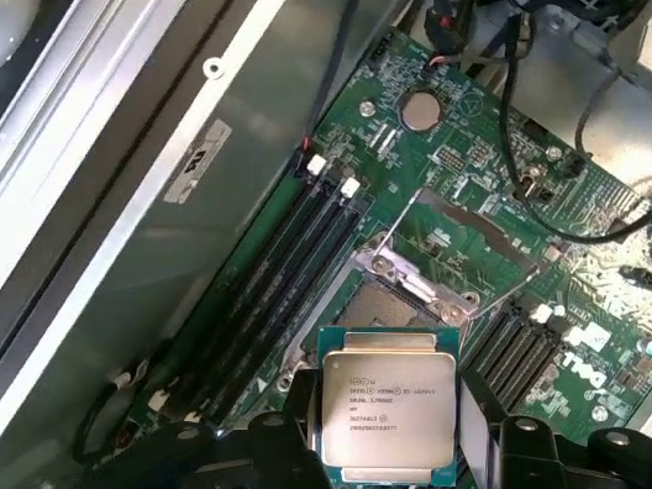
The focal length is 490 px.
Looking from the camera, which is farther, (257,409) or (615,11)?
(257,409)

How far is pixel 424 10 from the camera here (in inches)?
10.52

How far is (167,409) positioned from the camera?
10.25 inches

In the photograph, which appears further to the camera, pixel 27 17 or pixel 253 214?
pixel 27 17

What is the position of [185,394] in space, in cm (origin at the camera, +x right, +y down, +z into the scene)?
(-7.5, 8.0, 26.3)

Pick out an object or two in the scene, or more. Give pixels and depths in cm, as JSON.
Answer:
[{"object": "cpu", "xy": [387, 406], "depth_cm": 14.0}, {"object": "round coin battery", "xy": [419, 109], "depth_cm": 25.0}, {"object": "socket", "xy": [392, 305], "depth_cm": 25.4}]

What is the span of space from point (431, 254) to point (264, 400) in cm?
12.0

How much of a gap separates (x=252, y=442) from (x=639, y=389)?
23.8cm

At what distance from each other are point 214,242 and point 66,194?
120 millimetres

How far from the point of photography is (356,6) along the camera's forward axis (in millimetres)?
185

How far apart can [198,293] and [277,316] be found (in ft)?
0.15

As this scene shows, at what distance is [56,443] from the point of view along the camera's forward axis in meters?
0.19

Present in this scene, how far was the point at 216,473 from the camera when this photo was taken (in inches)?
3.87

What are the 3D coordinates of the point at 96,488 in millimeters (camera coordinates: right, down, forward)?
(-40, 43, 86)

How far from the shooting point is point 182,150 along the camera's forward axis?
0.11m

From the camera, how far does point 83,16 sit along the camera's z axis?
29.2 centimetres

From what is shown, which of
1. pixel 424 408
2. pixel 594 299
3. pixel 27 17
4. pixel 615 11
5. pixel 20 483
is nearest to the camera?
pixel 424 408

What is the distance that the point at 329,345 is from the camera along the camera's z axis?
0.503ft
